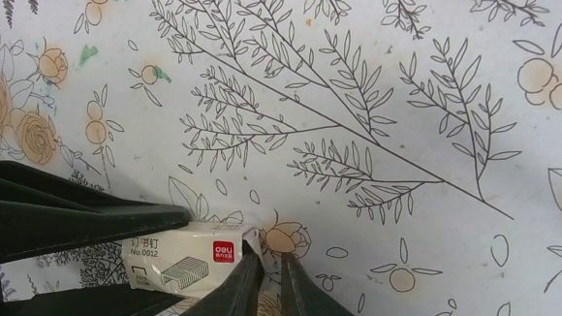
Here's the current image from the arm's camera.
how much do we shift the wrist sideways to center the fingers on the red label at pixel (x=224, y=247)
left by 17 mm
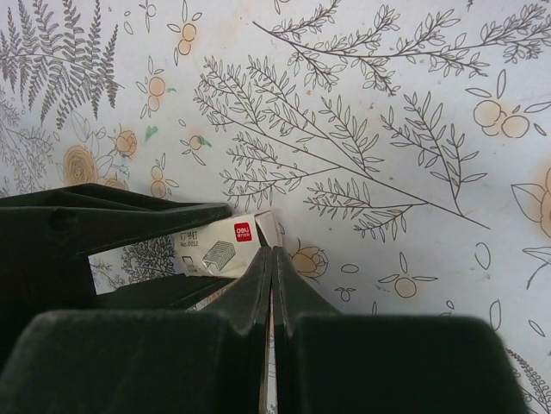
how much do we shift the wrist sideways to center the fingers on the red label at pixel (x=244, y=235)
left by 13 mm
